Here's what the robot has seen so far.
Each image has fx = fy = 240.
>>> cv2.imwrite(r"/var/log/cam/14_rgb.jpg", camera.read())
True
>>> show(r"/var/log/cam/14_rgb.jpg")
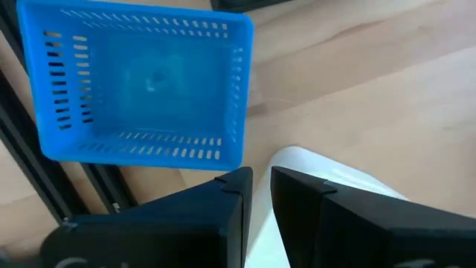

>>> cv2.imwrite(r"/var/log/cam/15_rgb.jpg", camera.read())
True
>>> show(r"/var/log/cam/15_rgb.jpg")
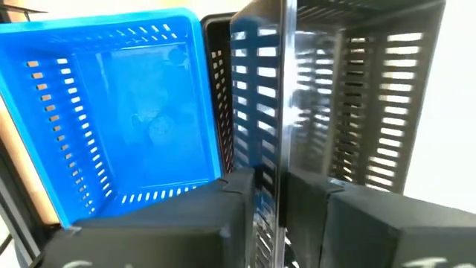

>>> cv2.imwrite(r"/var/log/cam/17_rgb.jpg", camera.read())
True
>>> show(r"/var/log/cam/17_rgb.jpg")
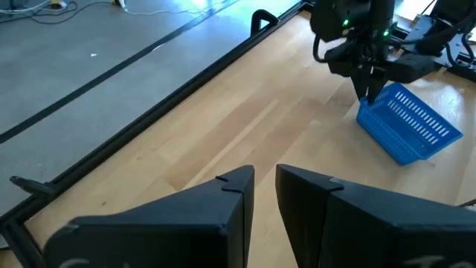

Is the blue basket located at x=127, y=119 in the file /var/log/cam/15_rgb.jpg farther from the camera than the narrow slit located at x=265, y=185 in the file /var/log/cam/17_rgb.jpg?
No.
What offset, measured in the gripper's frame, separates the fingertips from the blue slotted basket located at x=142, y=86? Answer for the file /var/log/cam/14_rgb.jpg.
Left: 4.0 in; up: 0.9 in; forward: 5.1 in.
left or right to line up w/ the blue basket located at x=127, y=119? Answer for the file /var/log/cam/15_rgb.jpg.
Left.
